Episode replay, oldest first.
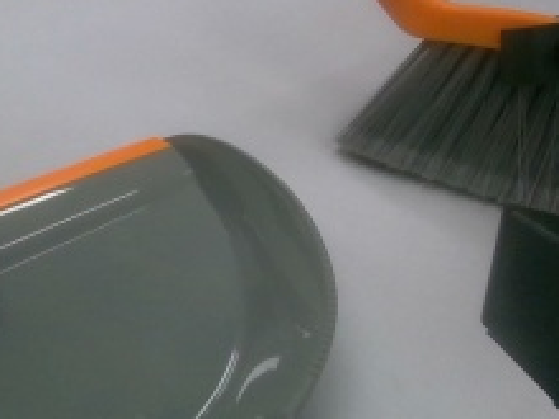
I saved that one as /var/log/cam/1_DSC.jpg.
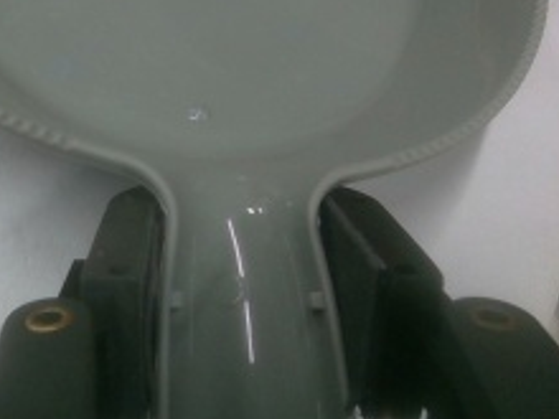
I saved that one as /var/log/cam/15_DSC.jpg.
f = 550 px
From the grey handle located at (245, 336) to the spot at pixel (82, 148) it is 1.8in.
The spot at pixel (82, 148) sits 3.8in from the camera.
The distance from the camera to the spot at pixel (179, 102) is 5.7in.
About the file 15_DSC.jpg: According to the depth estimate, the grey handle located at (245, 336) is 3.3in from the camera.
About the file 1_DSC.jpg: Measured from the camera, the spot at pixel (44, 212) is 8.1in away.
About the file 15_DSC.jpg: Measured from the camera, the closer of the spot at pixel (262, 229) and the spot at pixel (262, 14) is the spot at pixel (262, 229).
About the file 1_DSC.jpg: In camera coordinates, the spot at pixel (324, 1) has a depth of 17.1in.
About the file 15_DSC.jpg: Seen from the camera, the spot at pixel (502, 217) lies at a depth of 7.3in.
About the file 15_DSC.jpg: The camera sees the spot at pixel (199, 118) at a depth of 5.6in.
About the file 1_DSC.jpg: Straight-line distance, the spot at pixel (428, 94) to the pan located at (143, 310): 6.5in.
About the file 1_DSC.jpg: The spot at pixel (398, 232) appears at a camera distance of 9.6in.
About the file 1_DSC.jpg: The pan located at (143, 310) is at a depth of 7.3in.
